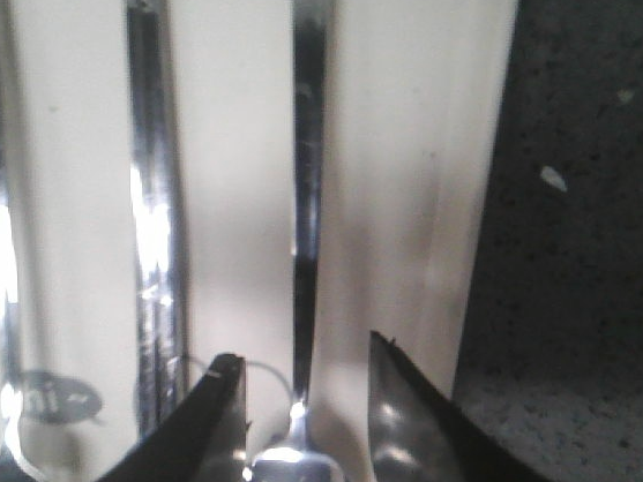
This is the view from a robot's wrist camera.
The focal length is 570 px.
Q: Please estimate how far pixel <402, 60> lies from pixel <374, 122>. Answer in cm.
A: 1.5 cm
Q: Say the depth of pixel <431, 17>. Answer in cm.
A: 12.5 cm
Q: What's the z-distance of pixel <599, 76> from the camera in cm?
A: 12.7 cm
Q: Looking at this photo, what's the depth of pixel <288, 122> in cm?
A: 13.6 cm
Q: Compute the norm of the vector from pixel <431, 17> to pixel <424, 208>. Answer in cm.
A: 4.3 cm
